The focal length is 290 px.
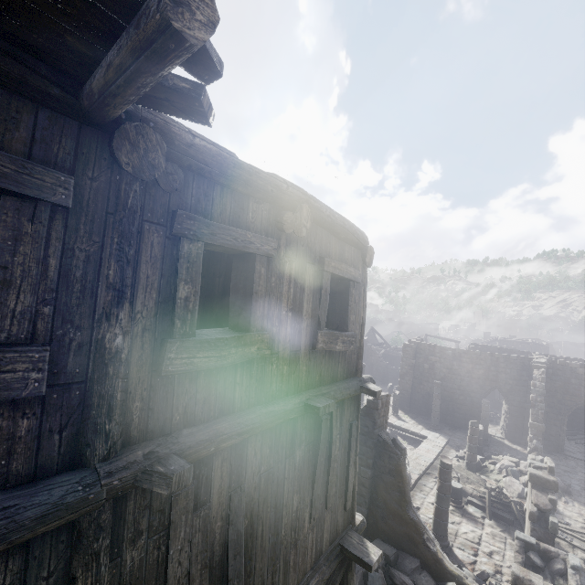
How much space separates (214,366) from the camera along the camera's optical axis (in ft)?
9.54

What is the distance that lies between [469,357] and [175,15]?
30.7 m

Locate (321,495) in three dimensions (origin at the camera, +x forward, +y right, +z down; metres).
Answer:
(4.70, 0.46, 3.27)

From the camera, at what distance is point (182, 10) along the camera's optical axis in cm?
118

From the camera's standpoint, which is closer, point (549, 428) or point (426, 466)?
point (426, 466)

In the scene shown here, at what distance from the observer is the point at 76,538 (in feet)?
6.77

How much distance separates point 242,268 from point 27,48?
2.32 m

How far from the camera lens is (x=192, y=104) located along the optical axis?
1998mm

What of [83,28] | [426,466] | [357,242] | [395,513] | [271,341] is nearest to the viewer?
[83,28]

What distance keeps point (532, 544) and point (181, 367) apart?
11.9 m

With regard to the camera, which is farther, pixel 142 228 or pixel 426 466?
pixel 426 466

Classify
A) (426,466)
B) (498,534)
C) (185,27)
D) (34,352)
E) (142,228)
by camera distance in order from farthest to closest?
1. (426,466)
2. (498,534)
3. (142,228)
4. (34,352)
5. (185,27)

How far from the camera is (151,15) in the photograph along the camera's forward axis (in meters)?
1.22

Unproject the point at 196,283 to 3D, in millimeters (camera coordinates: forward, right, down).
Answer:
(2764, -911, -82)

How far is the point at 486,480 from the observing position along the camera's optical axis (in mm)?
17188

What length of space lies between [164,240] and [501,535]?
717 inches

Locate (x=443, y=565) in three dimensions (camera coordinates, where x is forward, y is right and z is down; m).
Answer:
(9.28, 4.80, 8.66)

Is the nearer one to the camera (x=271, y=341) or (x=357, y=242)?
(x=271, y=341)

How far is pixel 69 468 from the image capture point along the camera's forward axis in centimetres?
206

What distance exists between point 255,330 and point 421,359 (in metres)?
29.1

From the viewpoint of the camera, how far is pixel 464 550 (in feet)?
38.4

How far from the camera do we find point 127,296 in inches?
90.7

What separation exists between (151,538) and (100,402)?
52.0 inches
